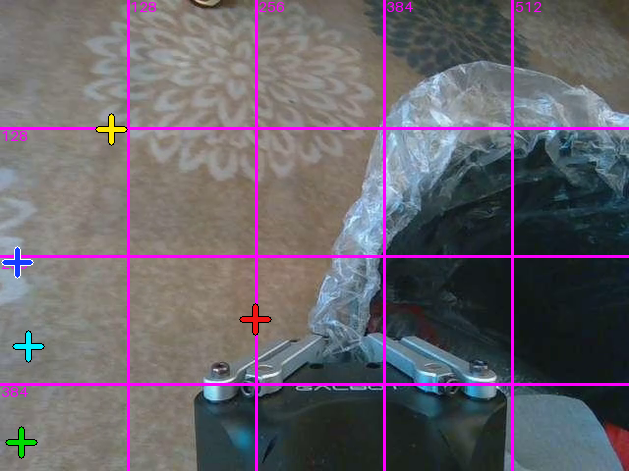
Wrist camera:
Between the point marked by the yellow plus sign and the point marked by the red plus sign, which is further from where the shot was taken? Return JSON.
{"value": "point marked by the yellow plus sign"}

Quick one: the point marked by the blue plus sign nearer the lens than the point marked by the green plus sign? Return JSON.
{"value": false}

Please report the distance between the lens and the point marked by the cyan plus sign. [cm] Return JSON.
{"value_cm": 39.7}

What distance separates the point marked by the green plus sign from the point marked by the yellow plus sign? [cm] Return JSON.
{"value_cm": 38.5}

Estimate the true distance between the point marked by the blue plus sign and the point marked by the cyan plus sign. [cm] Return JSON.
{"value_cm": 9.9}

